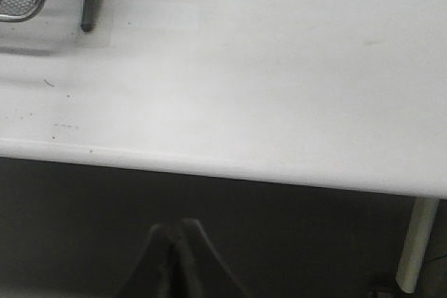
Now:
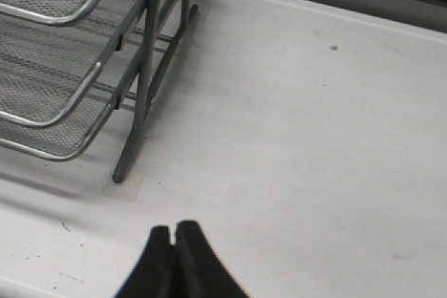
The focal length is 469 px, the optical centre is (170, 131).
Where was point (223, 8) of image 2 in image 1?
out of view
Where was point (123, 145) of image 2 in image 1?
out of view
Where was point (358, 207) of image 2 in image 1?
[327, 4]
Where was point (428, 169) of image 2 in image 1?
out of view
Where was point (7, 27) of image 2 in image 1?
out of view
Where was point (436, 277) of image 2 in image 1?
[403, 53]
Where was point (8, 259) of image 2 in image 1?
[3, 122]
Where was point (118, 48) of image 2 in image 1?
out of view
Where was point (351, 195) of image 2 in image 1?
out of view
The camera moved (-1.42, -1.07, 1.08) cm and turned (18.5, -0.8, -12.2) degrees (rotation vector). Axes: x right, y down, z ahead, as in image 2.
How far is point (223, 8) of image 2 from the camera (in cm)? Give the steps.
In image 1: out of view, so can't triangulate
Estimated depth: about 59.5 cm
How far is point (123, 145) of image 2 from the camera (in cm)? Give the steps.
In image 1: out of view, so can't triangulate
Estimated depth: about 43.2 cm
